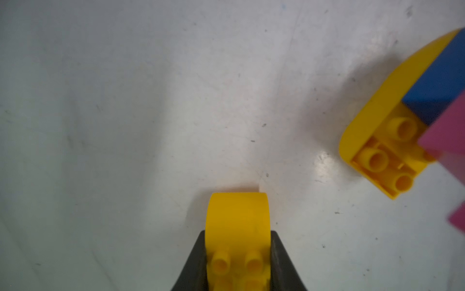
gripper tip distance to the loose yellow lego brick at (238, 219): 3 cm
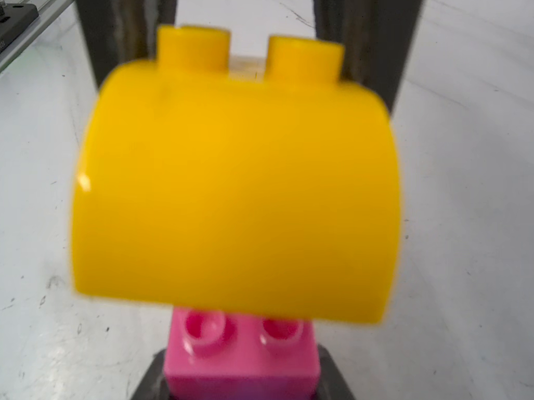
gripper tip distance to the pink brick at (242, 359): 3 cm
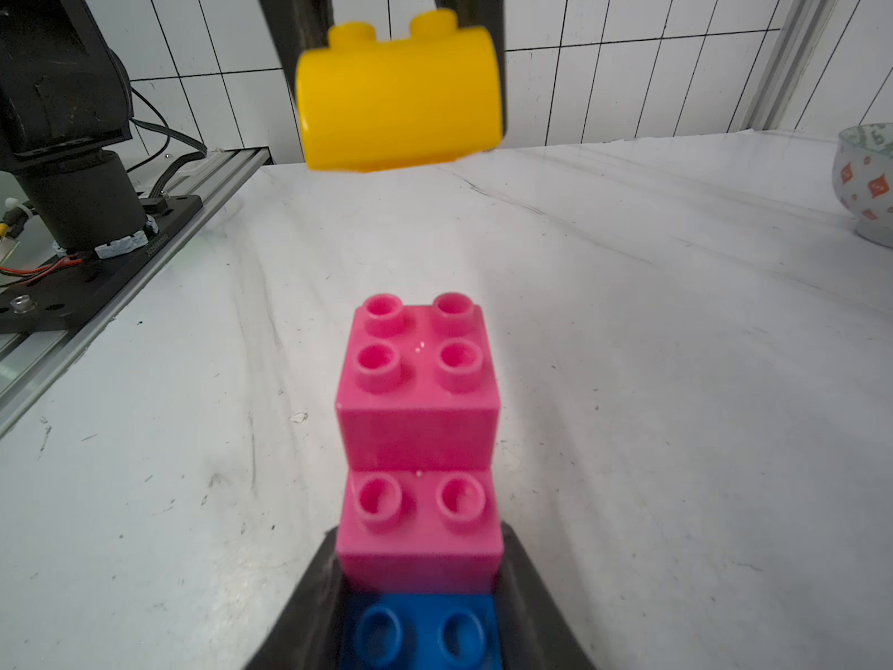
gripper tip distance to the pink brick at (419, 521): 3 cm
